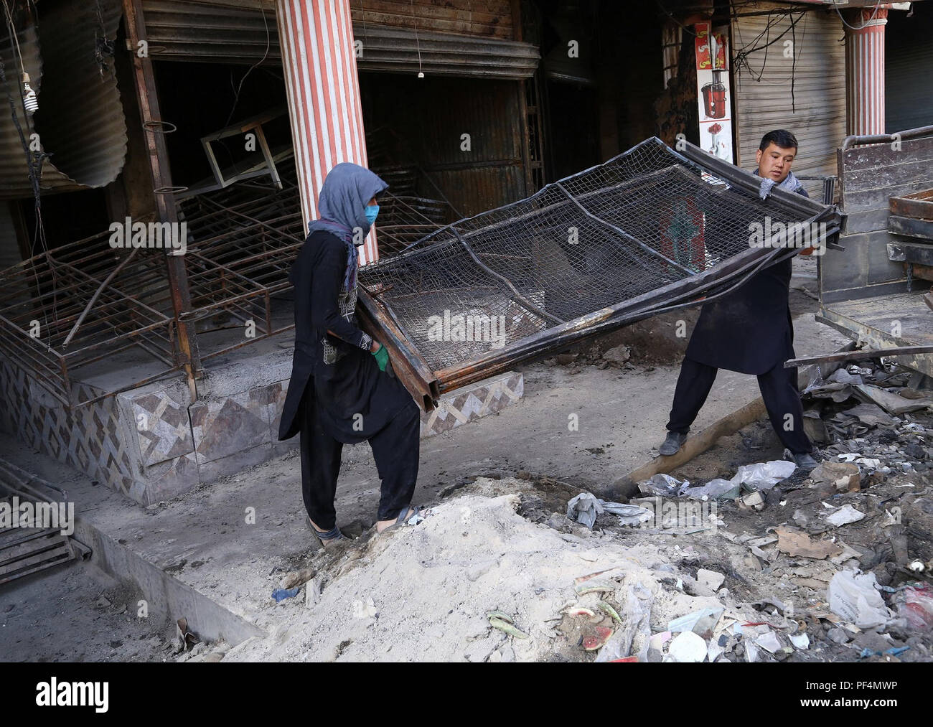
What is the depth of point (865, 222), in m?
4.41
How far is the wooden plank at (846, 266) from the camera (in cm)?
442.6
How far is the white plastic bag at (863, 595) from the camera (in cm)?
284.4
